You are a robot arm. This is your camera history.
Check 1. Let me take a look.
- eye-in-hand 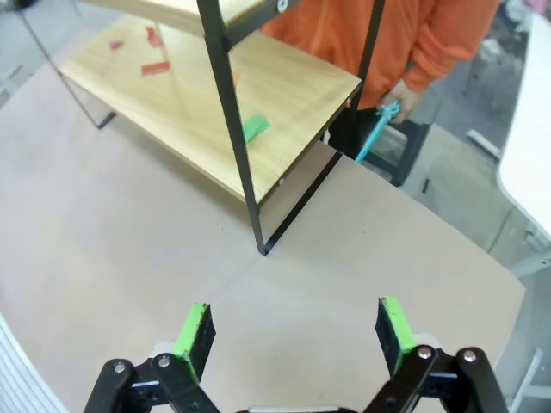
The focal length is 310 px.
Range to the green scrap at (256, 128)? around 301 mm
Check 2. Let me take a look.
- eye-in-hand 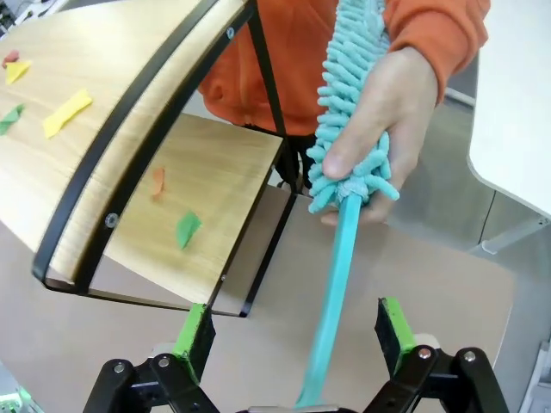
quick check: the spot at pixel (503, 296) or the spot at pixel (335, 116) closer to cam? the spot at pixel (335, 116)
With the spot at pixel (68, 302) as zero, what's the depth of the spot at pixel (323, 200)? around -272 mm
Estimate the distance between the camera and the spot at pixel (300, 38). around 452 mm
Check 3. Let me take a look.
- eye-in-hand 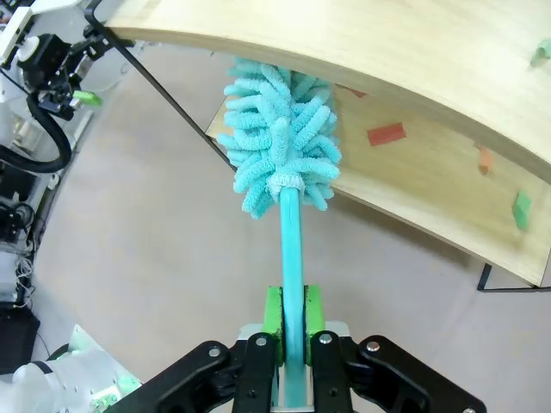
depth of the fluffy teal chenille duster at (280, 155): around 137 mm
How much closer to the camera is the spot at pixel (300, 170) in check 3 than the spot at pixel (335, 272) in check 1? 272 mm
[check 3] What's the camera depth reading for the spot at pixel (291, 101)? around 144 mm
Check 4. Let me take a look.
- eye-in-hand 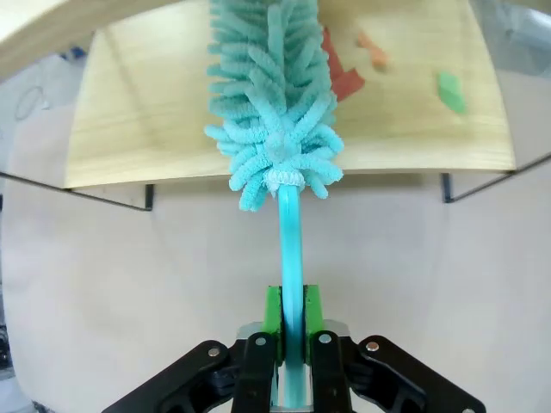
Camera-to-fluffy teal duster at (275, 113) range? around 133 mm
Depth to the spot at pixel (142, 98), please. around 249 mm
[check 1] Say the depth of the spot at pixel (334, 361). around 368 mm
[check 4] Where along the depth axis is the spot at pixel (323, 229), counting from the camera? around 372 mm
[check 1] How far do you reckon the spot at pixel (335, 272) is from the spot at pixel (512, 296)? around 308 mm
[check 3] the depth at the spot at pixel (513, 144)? around 99 mm
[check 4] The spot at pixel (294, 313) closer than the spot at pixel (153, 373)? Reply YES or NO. YES
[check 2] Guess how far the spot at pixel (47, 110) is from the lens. around 167 mm
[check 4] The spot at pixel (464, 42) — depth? around 207 mm
